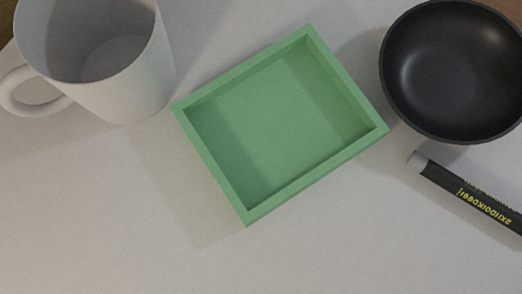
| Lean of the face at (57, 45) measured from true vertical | 3° |
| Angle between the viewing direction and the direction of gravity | 14° |
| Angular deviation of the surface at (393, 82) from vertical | 49° |
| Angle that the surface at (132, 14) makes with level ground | 86° |
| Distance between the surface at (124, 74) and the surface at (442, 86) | 10 in |
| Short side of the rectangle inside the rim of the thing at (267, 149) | 4 in |
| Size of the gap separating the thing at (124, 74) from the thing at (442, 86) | 6 in |
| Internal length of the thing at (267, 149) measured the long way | 5 in |
